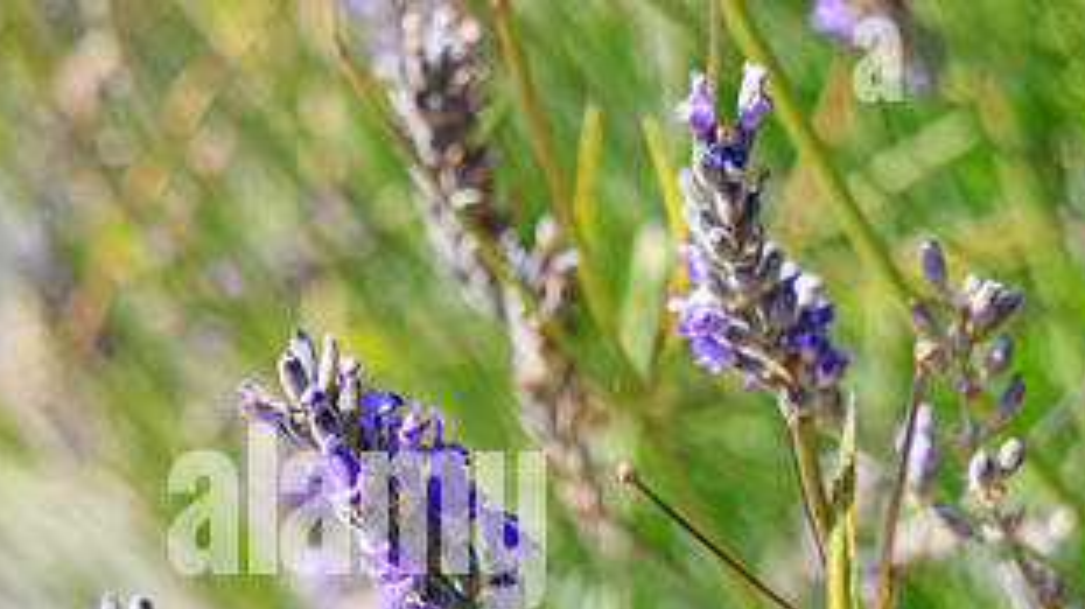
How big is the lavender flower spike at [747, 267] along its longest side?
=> 3.8 centimetres
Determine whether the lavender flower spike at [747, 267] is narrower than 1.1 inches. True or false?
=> true
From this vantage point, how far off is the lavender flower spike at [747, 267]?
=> 27.9 centimetres
